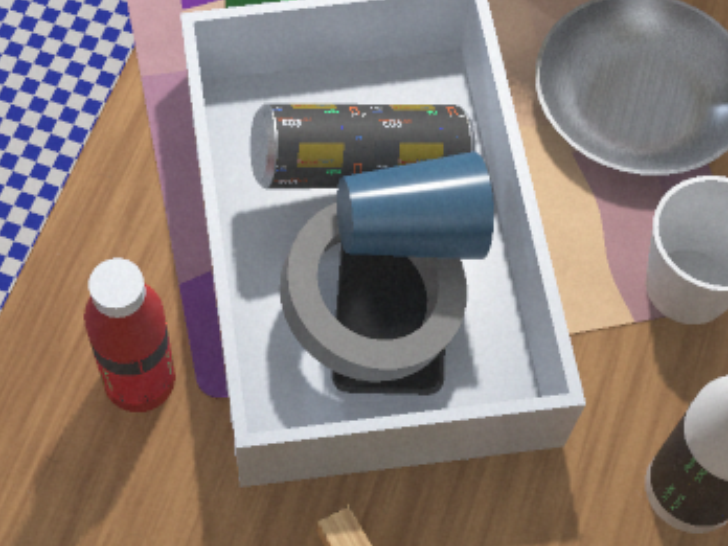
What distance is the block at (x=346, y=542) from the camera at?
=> Approximately 34.8 in.
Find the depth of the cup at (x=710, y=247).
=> Approximately 38.8 in.
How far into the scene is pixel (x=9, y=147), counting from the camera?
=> Approximately 77.5 in.
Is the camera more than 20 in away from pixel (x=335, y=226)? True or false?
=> True.
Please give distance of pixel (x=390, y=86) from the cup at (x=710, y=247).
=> Approximately 9.3 in.
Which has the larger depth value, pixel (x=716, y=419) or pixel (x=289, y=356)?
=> Pixel (x=289, y=356).
